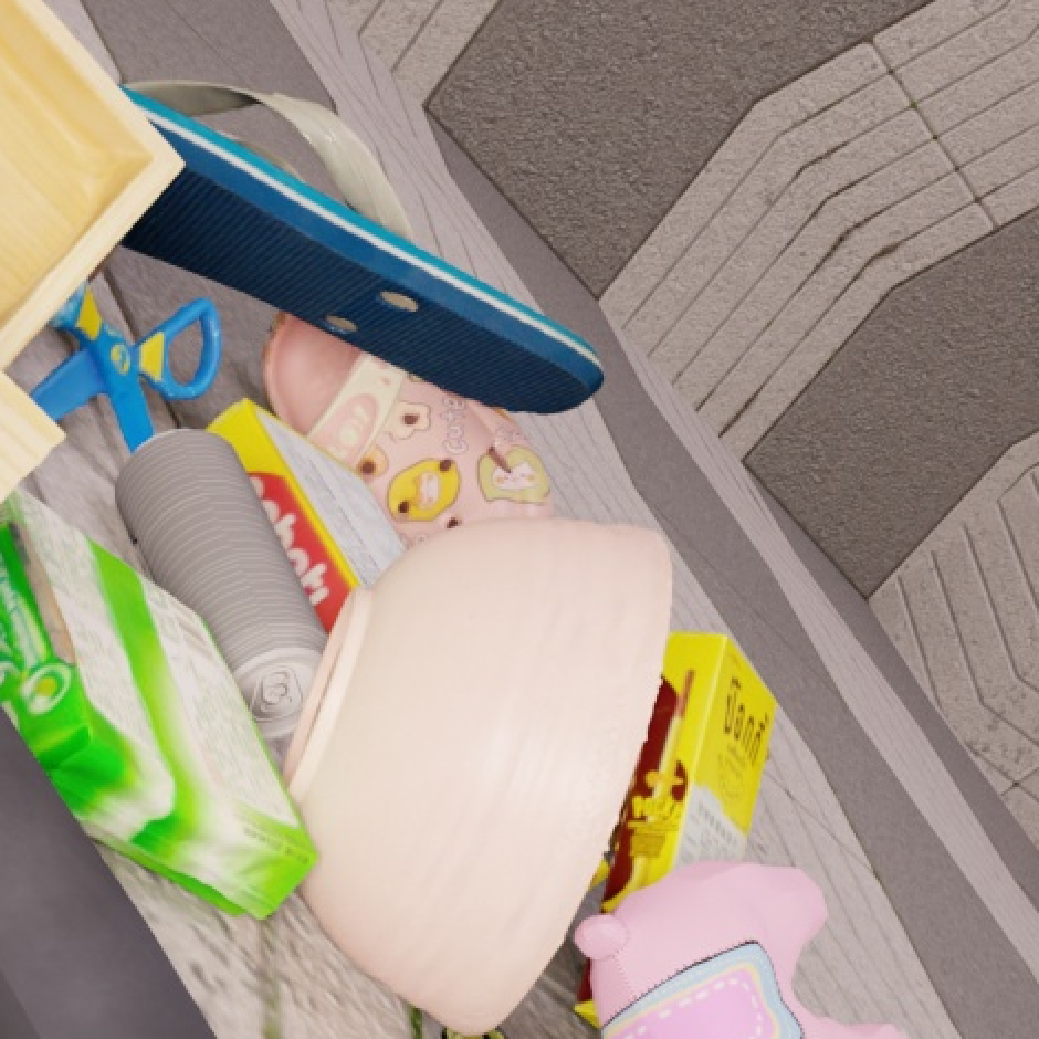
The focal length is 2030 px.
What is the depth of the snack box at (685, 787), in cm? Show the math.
Endpoints: (693, 632), (612, 910)
Physical size ≈ 10.6 cm
Size in pixels = √((693 - 612)² + (910 - 632)²) = 290 px
Distance from the camera = focal length × physical size / size in pixels = 2030 × 10.6 / 290 = 74.2 cm
